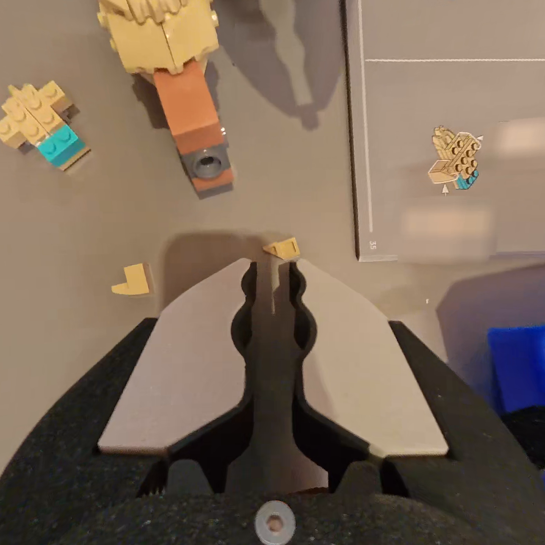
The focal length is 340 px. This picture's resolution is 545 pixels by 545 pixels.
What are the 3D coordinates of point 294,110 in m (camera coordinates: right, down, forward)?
(0.010, -0.076, 0.164)

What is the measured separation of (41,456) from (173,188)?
0.398ft

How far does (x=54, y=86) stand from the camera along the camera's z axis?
0.15 metres

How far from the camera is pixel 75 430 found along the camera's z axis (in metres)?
0.07

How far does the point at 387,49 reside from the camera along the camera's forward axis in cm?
16.5

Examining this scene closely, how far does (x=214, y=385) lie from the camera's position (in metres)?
0.07

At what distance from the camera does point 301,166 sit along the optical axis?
6.32 inches

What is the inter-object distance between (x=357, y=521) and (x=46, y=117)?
0.17m

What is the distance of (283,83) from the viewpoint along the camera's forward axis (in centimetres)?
16.6

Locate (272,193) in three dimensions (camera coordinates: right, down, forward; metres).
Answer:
(0.000, -0.036, 0.158)

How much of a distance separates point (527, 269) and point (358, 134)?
98 millimetres

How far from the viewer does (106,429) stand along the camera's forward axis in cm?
6.5

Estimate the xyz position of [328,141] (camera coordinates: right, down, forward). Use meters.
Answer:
(0.026, -0.061, 0.162)

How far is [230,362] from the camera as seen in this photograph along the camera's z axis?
80mm

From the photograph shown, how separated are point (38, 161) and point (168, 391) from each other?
14.2cm

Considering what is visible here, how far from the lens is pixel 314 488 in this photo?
14.1 cm

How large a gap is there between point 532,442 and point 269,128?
0.15m
